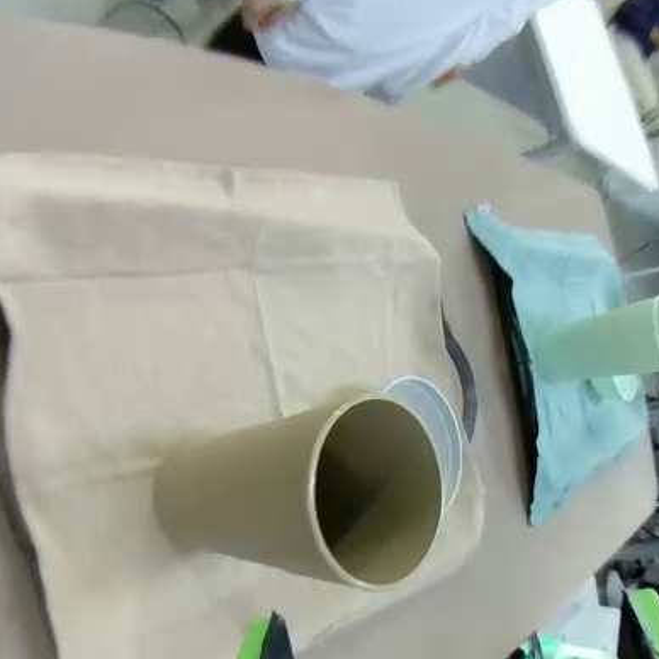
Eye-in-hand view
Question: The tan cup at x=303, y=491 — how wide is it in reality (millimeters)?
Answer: ~76 millimeters

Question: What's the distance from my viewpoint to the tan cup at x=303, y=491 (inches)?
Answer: ~9.2 inches

